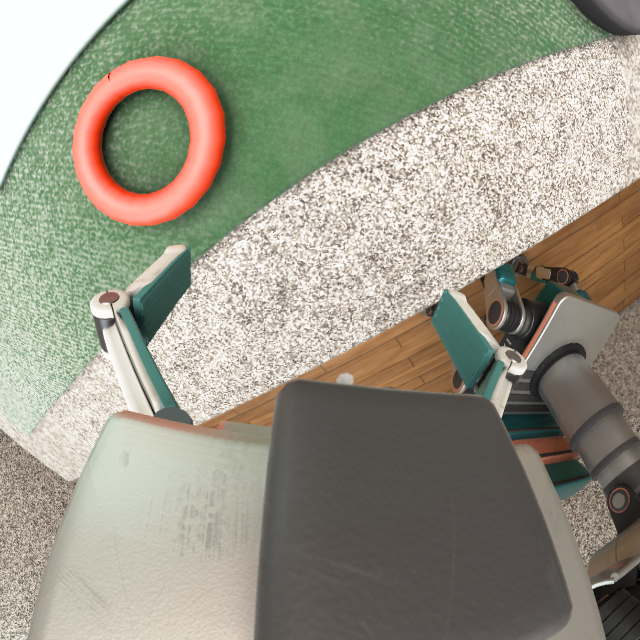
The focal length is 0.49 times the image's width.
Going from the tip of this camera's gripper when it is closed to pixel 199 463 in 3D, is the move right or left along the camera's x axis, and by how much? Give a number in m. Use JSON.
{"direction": "left", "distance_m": 0.019}

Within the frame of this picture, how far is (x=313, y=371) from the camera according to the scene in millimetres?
1390

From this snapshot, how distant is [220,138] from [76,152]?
122 millimetres

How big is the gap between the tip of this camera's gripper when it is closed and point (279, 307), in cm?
12.4

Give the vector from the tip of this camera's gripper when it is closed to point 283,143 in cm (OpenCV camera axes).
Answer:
(-2.6, -10.8, 3.0)

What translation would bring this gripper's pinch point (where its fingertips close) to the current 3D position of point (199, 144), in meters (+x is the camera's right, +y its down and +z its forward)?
(-0.080, -0.098, 0.005)

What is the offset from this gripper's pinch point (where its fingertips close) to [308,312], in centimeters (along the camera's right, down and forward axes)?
(-1.0, 1.3, 12.2)

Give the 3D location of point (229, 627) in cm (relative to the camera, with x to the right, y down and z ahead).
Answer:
(-1.1, 3.9, 2.5)

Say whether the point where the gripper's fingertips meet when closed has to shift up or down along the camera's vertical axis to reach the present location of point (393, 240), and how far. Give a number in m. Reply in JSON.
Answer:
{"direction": "up", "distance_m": 0.048}

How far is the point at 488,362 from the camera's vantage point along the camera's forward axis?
0.14 metres

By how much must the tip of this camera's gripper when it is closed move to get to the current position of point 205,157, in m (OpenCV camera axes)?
(-0.077, -0.090, 0.011)

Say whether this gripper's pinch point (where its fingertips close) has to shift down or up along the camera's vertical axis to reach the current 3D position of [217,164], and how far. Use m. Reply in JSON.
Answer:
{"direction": "up", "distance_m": 0.089}

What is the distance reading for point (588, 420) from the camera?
1.571 ft

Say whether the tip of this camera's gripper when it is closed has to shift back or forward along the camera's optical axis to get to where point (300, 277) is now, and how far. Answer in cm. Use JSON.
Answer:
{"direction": "forward", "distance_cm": 10.2}

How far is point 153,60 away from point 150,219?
12.1 cm

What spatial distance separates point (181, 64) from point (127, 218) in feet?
0.40

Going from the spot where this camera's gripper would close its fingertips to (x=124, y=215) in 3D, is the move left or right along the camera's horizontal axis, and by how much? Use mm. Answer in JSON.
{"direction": "left", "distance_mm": 150}

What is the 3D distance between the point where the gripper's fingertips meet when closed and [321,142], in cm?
11.3

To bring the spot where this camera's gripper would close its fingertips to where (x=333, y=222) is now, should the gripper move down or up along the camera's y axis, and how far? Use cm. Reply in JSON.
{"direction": "up", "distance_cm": 5.9}

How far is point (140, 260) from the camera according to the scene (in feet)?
0.81
